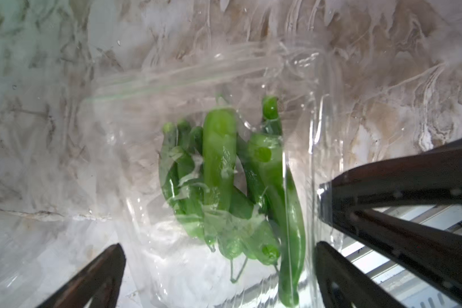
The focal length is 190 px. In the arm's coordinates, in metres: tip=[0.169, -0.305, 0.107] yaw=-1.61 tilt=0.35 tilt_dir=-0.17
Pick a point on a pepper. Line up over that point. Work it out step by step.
Pepper: pixel (293, 237)
Going straight down, the gripper lands at: (215, 185)
Gap right in the image ≈ 0.051 m
Gap up in the image ≈ -0.012 m
Image right, in the arm's axes = (cos(yaw), sin(yaw)) = (cos(-1.61), sin(-1.61)) = (-0.039, -0.999)
Image up, in the arm's axes = (-sin(yaw), cos(yaw)) = (0.999, -0.039)
Move = gap right × image right + gap up × image up = 0.051 × (-0.039, -0.999) + (-0.012) × (0.999, -0.039) = (-0.014, -0.050) m
Goal = tip + move = (0.169, -0.305) + (-0.014, -0.050) = (0.155, -0.355) m
Length of the move = √((-0.014)² + (-0.050)²) = 0.052 m
Lined up before the move (within 0.02 m)? 0.052 ≥ 0.02, so no
